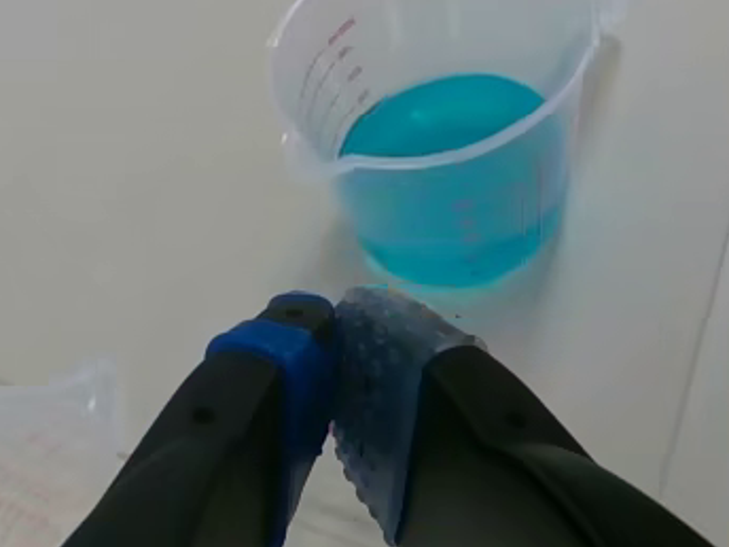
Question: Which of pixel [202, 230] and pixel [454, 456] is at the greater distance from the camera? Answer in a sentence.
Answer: Pixel [202, 230] sits farther back.

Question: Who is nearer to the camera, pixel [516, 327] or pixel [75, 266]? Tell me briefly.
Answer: Going with pixel [516, 327].

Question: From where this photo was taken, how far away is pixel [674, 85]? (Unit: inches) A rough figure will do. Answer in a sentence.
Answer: The depth is 13 inches.

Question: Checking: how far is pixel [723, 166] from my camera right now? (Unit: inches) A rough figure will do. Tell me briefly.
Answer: Approximately 12 inches.

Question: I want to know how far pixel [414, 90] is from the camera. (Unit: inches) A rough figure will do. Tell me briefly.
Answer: Estimated at 12 inches.

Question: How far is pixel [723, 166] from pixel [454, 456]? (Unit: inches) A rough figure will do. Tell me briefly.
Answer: Straight line: 10 inches.

